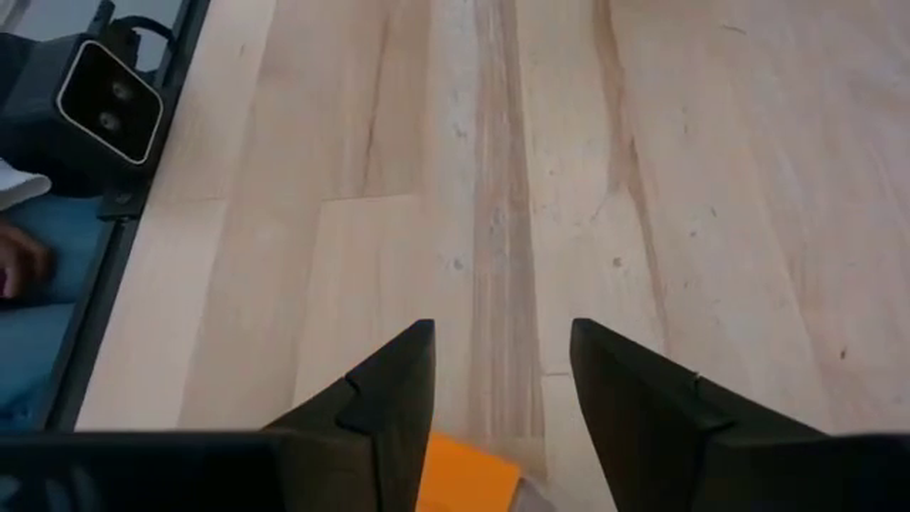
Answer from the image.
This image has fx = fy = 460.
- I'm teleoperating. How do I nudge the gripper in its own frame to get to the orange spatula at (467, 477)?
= left 0.7 centimeters, down 6.8 centimeters and forward 2.4 centimeters
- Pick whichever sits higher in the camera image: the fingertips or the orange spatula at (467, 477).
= the fingertips
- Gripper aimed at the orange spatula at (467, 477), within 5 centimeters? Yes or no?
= no
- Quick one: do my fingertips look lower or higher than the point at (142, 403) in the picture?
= higher
